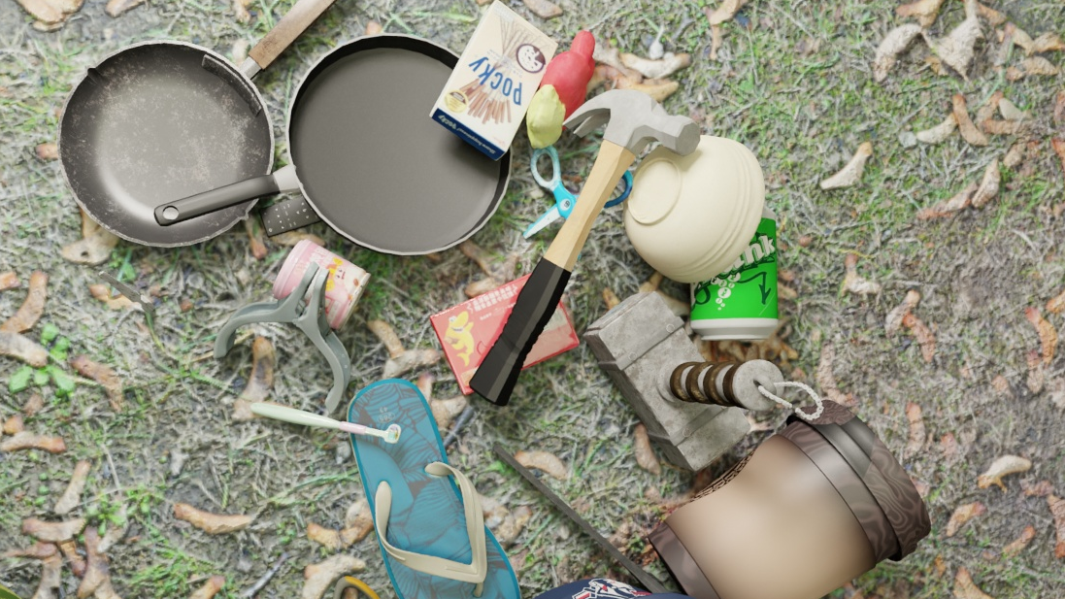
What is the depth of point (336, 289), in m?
0.843
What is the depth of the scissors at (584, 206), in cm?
90.7
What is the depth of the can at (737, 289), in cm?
92.2
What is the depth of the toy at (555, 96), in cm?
90.7
